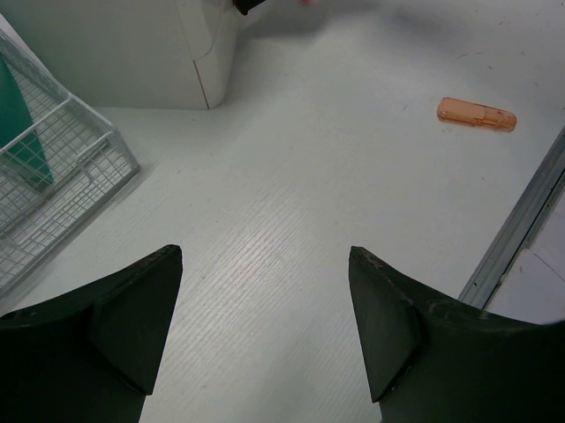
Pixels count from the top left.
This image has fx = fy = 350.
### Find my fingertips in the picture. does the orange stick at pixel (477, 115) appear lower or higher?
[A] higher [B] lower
A

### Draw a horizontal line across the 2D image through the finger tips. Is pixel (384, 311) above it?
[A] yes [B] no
B

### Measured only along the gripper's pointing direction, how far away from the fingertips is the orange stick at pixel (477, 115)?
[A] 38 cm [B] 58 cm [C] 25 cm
C

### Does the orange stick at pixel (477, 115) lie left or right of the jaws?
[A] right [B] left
A

